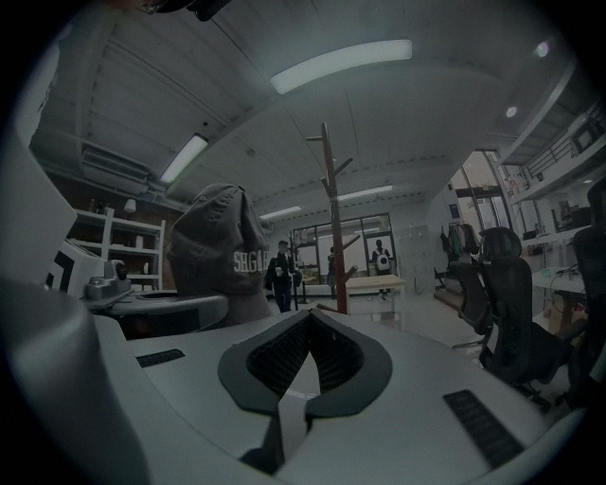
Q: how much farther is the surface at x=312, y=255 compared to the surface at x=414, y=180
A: 1.71 m
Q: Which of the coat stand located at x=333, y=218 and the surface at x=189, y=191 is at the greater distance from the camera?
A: the surface at x=189, y=191
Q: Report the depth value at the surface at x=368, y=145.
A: 1.95 m
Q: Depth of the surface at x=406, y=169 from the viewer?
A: 2.28 m
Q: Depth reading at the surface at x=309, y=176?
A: 2.79 m
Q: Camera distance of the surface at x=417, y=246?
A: 3.19 m
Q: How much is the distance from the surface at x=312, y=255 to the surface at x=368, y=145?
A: 3.33 m
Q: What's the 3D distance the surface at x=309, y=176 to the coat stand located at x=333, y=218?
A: 2.64 m
